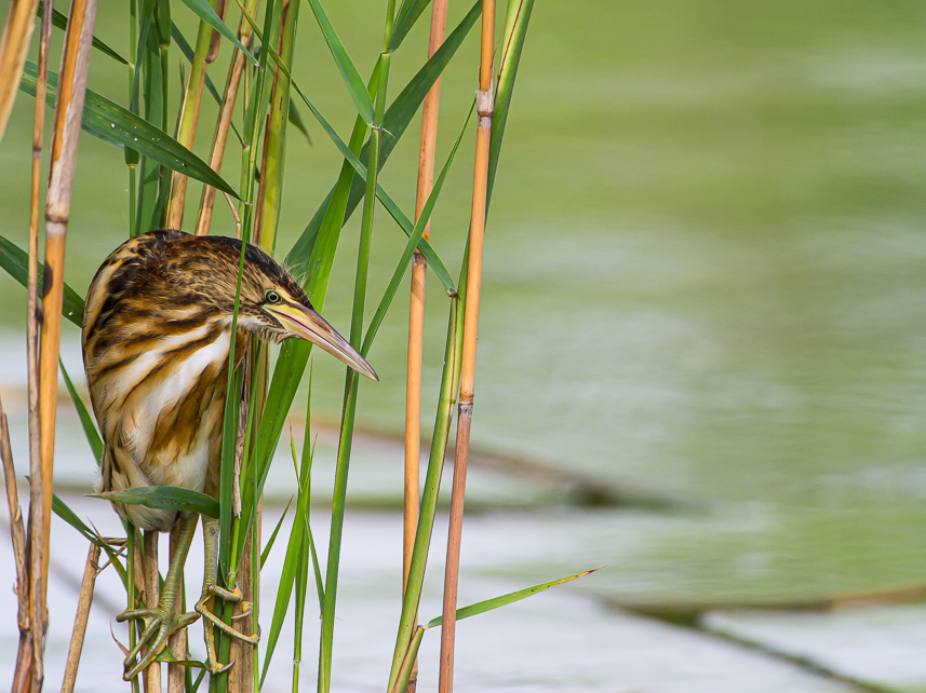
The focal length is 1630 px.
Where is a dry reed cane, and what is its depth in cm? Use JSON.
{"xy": [189, 124], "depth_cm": 95.1}
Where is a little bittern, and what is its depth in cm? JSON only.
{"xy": [182, 389], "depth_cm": 93.7}
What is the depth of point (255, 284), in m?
0.885
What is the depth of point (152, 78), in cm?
95.7
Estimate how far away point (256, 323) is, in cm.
89.6
